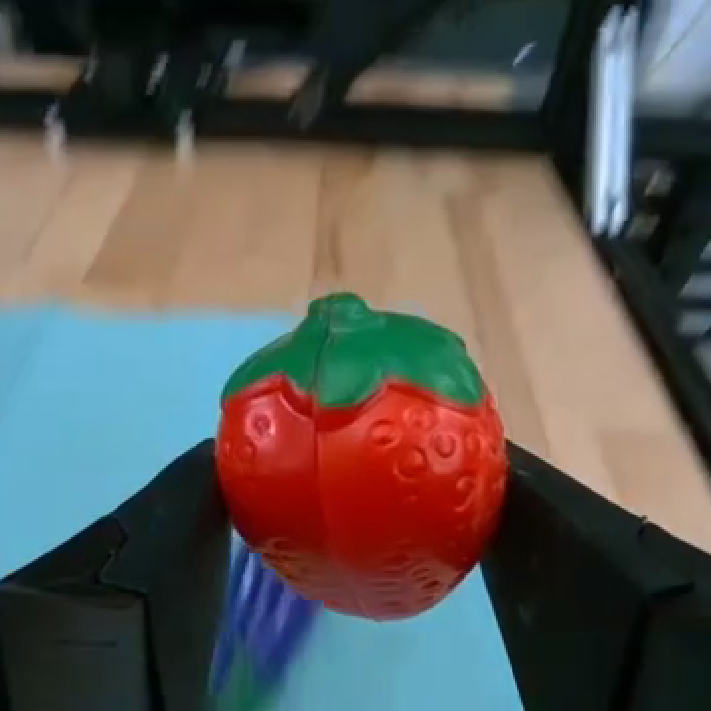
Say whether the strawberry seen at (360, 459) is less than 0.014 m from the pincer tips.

no

